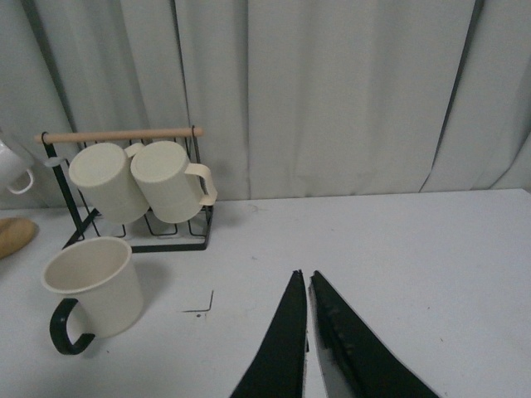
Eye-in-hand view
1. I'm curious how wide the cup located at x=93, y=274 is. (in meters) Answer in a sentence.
The real-world width of the cup located at x=93, y=274 is close to 0.085 m.
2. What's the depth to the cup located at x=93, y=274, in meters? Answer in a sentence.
The range from the camera to the cup located at x=93, y=274 is 0.419 m.
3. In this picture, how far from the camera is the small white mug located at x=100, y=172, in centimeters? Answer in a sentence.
Measured from the camera, the small white mug located at x=100, y=172 is 42.7 cm away.
